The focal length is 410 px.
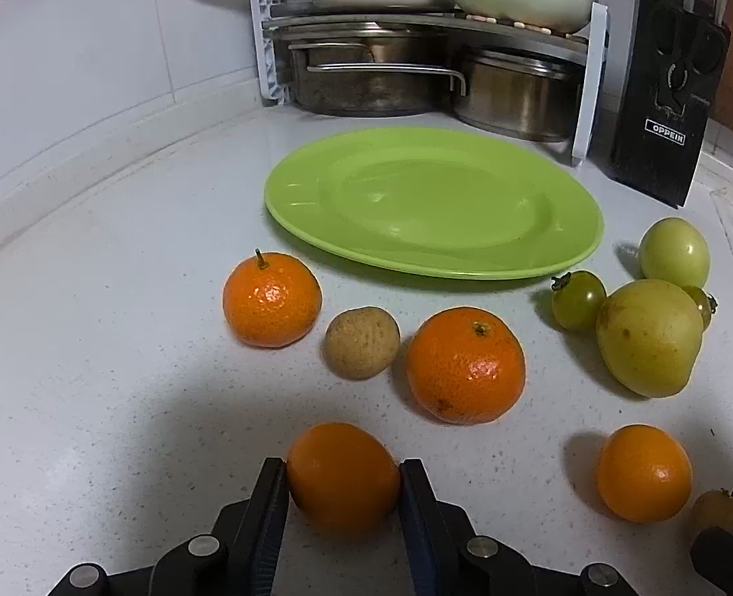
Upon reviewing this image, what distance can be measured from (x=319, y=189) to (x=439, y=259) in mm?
109

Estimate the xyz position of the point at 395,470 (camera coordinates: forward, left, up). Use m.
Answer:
(0.108, -0.009, -0.048)

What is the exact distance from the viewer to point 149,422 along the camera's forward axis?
141 millimetres

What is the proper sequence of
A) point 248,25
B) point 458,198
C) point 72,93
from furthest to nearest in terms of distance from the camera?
point 248,25
point 72,93
point 458,198

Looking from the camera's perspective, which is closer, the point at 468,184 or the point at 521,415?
the point at 521,415

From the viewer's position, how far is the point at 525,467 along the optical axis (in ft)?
0.42

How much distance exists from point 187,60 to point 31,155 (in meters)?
0.21

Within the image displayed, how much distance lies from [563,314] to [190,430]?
16.6 centimetres

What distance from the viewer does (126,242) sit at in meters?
0.25

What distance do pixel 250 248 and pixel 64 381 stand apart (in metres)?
0.13

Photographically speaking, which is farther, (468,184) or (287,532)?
(468,184)

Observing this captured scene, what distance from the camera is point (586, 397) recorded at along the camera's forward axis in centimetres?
15.0

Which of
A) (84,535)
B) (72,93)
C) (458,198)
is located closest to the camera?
(84,535)

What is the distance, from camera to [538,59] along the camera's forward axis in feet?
1.13

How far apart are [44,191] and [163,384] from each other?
1.021 ft

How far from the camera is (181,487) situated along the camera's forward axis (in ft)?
0.40

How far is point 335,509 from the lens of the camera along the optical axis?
0.10 metres

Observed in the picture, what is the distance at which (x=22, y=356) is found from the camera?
0.17 metres

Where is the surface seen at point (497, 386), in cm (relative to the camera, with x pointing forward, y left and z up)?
(12.4, -4.2, -2.7)

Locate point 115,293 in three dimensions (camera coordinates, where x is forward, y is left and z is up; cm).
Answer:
(20.7, 14.5, 0.8)

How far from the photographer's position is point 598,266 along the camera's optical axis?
223 mm

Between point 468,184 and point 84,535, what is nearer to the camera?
point 84,535

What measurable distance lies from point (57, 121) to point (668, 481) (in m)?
0.51
